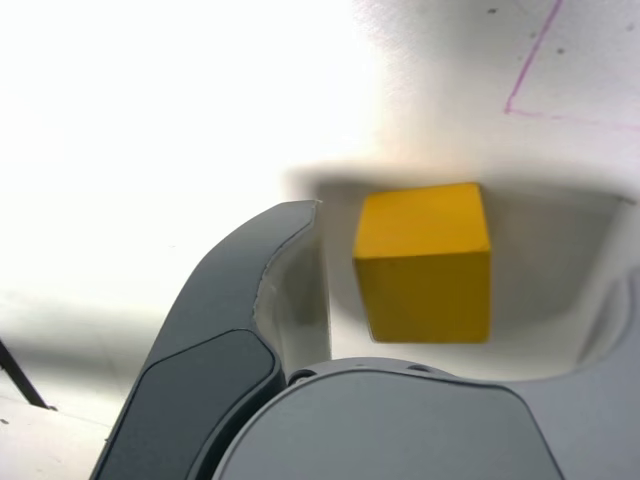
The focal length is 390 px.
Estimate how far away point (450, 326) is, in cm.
12.3
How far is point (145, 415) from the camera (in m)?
0.06
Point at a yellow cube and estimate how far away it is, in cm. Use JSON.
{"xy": [423, 247], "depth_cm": 11.3}
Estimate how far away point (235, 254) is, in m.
0.10
